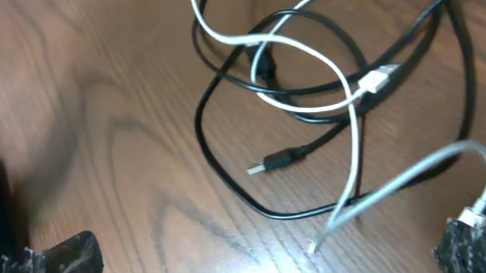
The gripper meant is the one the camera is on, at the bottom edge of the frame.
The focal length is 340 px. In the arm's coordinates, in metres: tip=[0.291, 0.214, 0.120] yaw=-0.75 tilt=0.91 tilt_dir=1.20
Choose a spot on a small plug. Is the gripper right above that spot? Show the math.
Small plug: at (279, 160)
Where the gripper would land: (352, 272)
Offset right in the picture: about -0.043 m
Offset up in the picture: about 0.074 m
Picture right, in the arm's axes = (cos(yaw), sin(yaw)) = (cos(-0.75), sin(-0.75)) = (0.732, -0.682)
Picture up, in the arm's axes = (-sin(yaw), cos(yaw)) = (0.682, 0.732)
Move = offset right * picture right + offset up * picture up = -0.043 * (0.732, -0.682) + 0.074 * (0.682, 0.732) = (0.019, 0.083) m
New position = tip + move = (0.291, 0.214) + (0.019, 0.083) = (0.310, 0.297) m
Distance to move = sqrt(0.019^2 + 0.083^2) = 0.085 m
Lined up (within 0.02 m)? 0.085 >= 0.02, so no
